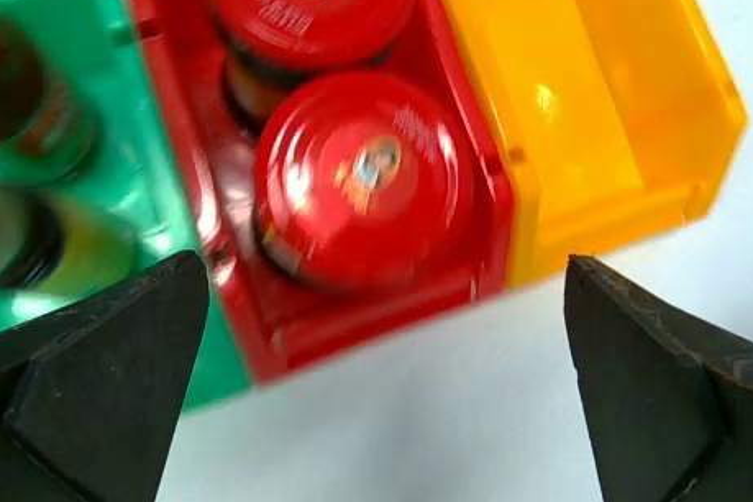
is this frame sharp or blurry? It's blurry, with soft edges across most of the frame.
Is 6 cm more than the distance from the fingertips to the red bin located at (289,338)? no
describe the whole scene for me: Three plastic bins, green, red and yellow, sit side by side on a pale surface. The red bin holds two containers with red lids, the green one holds two dark-topped containers, and the visible part of the yellow one looks empty. Two dark gripper fingers come in from the lower left and lower right.
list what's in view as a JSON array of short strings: ["green bin", "red bin", "yellow bin", "two red-lidded containers", "two dark-topped containers", "pale surface", "two dark gripper fingers"]
How far to go forward till I'm level with the green bin located at (141,146) (cm)? 8.1 cm
In this wrist-cam shot, is the green bin located at (141,146) on the left or the right side of the fingers? left
